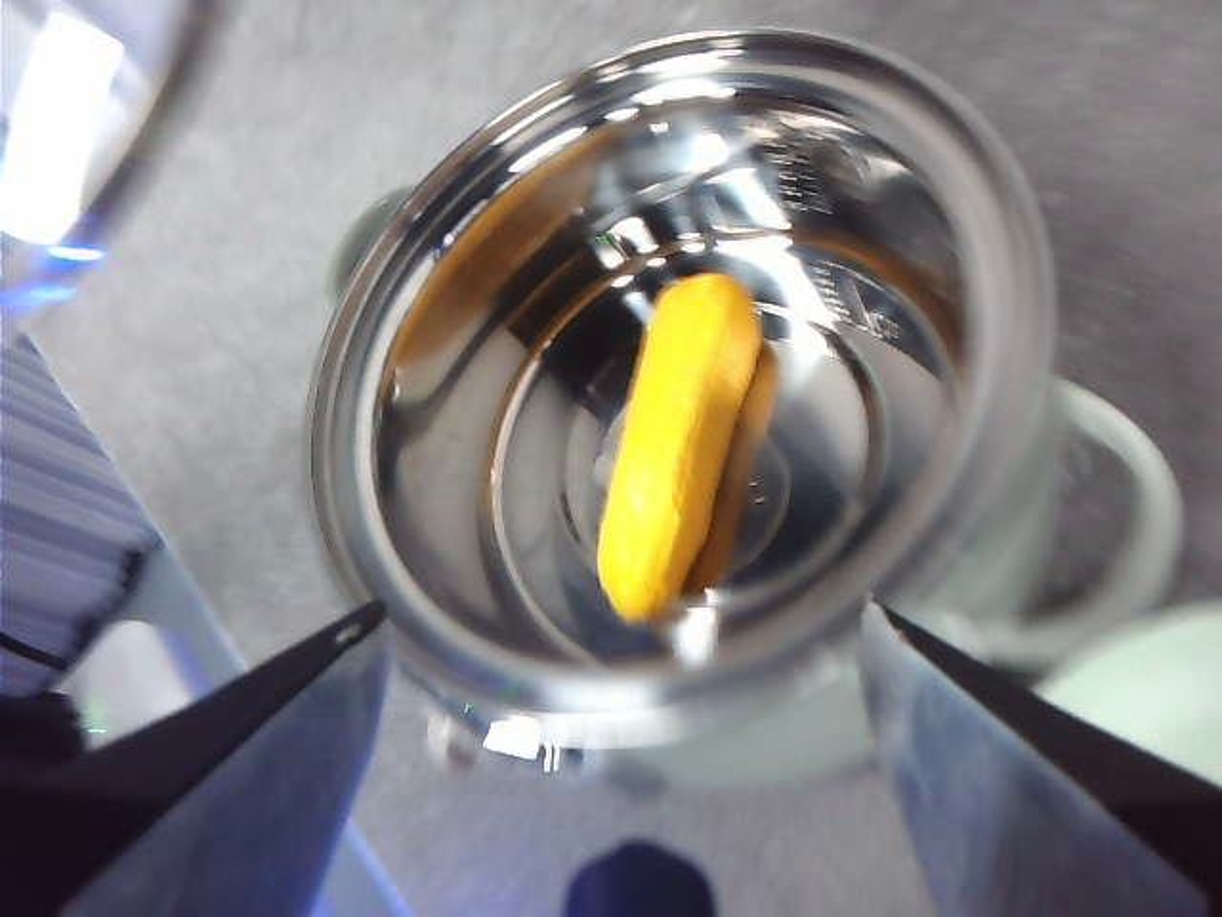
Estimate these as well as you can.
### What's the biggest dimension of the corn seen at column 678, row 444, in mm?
About 131 mm.

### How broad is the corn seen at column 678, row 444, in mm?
Just about 39 mm.

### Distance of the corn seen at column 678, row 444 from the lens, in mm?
It's 296 mm away.

